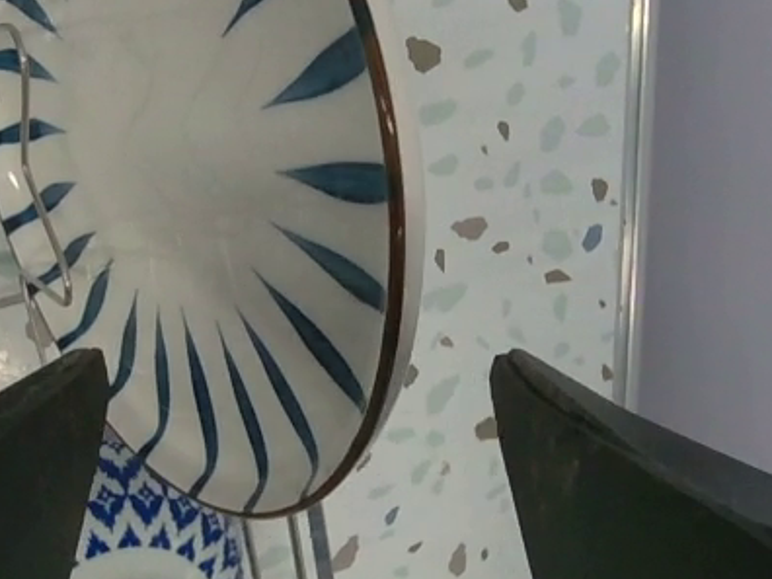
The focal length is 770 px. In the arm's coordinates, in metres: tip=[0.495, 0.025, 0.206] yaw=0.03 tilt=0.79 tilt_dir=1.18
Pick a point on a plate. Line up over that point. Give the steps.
Plate: at (205, 168)
Spot straight below the gripper: (207, 298)
Gap right in the picture ≈ -0.001 m
Gap up in the picture ≈ 0.034 m
Picture right, in the arm's axes = (cos(yaw), sin(yaw)) = (cos(0.03), sin(0.03)) = (1.000, 0.030)
Picture up, in the arm's axes = (-sin(yaw), cos(yaw)) = (-0.030, 1.000)
Move = gap right × picture right + gap up × picture up = -0.001 × (1.000, 0.030) + 0.034 × (-0.030, 1.000) = (-0.002, 0.034) m
Goal = tip + move = (0.495, 0.025) + (-0.002, 0.034) = (0.493, 0.059) m
Length of the move = √((-0.002)² + 0.034²) = 0.034 m
Lined up before moving (within 0.02 m)? 0.034 ≥ 0.02, so no
